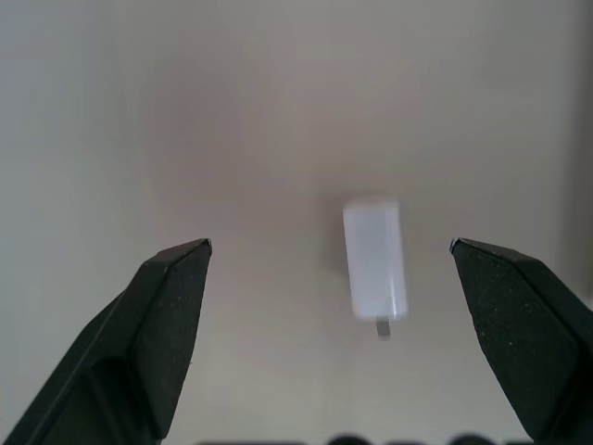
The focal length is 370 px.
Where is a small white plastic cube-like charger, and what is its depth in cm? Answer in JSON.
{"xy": [375, 261], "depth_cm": 14.2}
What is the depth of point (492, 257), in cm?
8.2
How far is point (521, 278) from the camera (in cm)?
7.1
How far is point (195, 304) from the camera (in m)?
0.090
